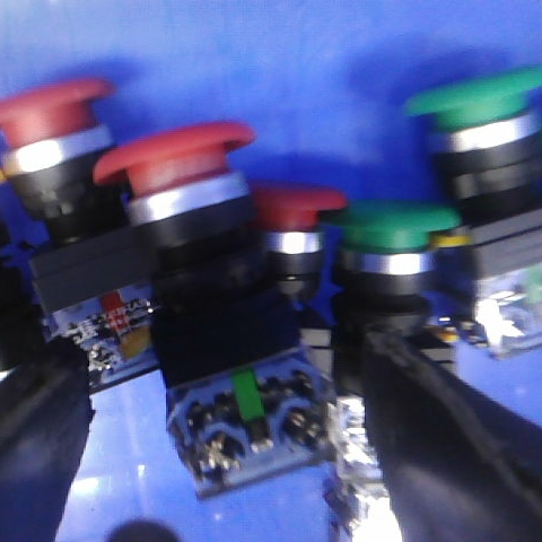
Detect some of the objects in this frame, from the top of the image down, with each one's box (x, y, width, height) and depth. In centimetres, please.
1. red push button switch: [94, 121, 161, 77]; 11.9 cm
2. red push button switch: [252, 182, 95, 49]; 14.0 cm
3. green push button switch: [323, 200, 138, 54]; 14.4 cm
4. green push button switch: [231, 369, 34, 53]; 11.9 cm

